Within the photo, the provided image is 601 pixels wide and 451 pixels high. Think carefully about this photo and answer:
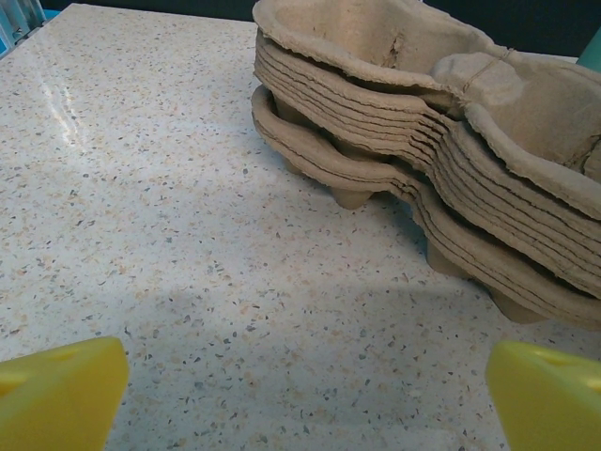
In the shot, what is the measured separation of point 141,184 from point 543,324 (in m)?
0.240

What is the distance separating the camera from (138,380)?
0.152 meters

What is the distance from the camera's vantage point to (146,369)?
6.11 inches

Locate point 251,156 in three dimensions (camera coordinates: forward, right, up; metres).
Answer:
(0.253, -0.034, 0.047)

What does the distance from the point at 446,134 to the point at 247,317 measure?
120 millimetres

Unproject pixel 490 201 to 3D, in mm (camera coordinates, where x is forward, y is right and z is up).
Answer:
(130, 68, 8)

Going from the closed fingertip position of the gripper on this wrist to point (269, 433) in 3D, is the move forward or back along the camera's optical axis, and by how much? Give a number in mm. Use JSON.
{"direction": "forward", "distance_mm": 51}

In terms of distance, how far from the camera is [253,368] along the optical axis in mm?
160

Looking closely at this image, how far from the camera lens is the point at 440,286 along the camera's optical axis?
19.6 cm

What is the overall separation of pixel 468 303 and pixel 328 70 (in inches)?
5.34

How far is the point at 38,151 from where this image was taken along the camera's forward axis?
23.7cm

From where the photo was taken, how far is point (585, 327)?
142mm

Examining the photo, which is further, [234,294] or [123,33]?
[123,33]

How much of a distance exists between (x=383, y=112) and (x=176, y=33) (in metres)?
0.309

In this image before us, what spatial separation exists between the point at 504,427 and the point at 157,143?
0.246 m

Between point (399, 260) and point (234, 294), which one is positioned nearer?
point (234, 294)

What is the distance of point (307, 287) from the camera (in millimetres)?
189

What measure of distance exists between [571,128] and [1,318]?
10.98 inches

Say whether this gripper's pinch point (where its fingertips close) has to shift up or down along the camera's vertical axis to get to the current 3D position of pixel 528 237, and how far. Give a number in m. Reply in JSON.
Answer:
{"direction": "up", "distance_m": 0.030}

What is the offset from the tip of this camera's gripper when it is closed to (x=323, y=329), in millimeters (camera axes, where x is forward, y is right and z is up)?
(81, 10, -15)

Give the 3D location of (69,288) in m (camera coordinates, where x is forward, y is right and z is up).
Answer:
(0.176, -0.113, -0.031)

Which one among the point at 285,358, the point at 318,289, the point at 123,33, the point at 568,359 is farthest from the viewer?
the point at 123,33

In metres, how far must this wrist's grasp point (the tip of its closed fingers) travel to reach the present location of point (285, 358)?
0.075

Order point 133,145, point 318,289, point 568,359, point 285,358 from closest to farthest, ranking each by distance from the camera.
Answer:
point 568,359, point 285,358, point 318,289, point 133,145

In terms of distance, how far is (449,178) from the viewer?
0.144 metres

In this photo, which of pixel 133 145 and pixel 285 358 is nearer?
pixel 285 358

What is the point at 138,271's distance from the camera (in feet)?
0.611
